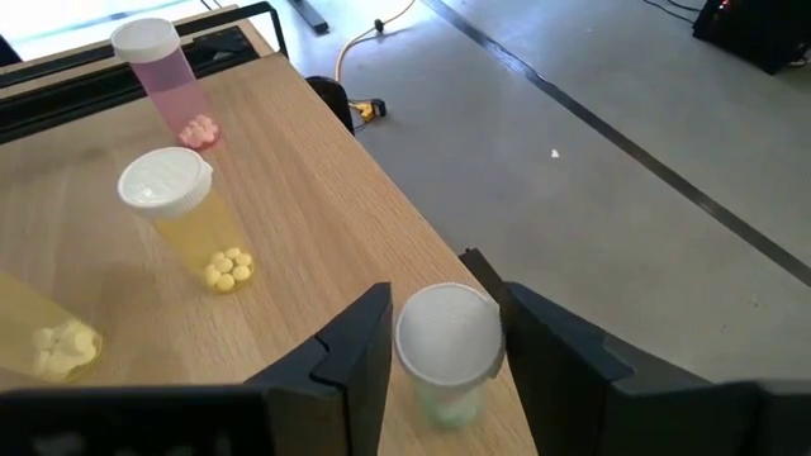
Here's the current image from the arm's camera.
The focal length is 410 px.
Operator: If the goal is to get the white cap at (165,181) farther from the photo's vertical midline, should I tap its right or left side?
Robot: right
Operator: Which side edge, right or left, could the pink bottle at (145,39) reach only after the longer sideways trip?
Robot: right
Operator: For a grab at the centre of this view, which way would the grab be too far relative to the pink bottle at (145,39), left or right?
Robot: right
